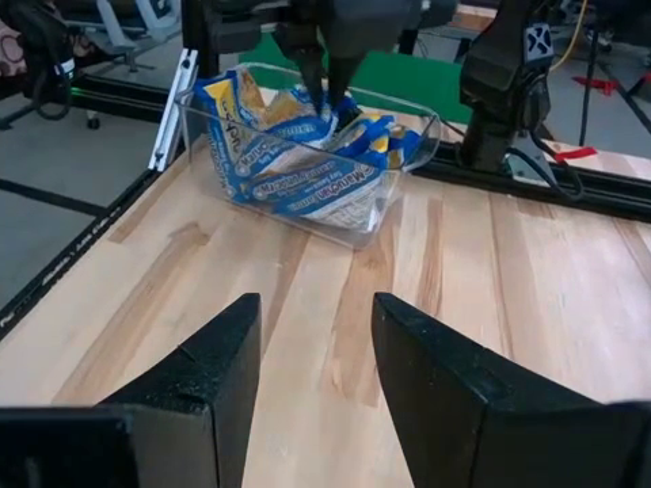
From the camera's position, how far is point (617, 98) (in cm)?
333.4

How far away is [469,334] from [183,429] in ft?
1.173

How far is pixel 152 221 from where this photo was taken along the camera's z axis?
429 millimetres

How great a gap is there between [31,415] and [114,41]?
2369 millimetres

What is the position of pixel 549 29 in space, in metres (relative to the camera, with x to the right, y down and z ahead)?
(0.218, -0.210, 0.451)

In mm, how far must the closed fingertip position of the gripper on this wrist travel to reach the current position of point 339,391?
224

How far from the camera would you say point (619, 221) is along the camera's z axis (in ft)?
1.785

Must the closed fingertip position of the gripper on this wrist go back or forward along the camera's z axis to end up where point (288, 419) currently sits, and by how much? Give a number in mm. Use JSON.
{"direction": "forward", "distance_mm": 184}

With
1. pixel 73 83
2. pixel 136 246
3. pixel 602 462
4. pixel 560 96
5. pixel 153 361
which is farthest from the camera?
pixel 560 96

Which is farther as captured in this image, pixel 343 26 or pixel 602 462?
pixel 343 26

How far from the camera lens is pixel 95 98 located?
1.963 feet

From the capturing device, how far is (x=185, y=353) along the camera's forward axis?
2.83 inches

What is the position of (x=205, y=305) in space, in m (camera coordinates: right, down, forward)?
(-0.099, 0.051, 0.358)

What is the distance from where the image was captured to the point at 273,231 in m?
0.445

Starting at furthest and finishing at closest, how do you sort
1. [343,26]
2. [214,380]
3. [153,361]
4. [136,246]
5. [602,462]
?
[136,246] → [153,361] → [343,26] → [214,380] → [602,462]

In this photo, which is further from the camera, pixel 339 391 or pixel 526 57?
pixel 526 57

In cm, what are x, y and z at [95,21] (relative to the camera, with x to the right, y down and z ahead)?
(-107.0, -104.0, 195.2)

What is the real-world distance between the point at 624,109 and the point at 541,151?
10.638 feet

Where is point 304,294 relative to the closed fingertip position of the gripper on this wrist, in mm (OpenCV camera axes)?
(-19, 26, 274)

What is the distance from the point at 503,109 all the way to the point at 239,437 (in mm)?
498

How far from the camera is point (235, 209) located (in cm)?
46.4

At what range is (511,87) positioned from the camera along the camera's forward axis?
47.3 cm

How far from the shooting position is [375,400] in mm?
315

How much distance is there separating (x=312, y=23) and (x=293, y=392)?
260 millimetres

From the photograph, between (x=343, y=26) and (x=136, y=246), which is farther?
(x=136, y=246)

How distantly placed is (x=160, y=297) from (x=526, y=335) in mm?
306

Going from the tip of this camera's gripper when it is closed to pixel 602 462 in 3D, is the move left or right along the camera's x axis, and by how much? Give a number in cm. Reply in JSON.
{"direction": "right", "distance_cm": 2.5}
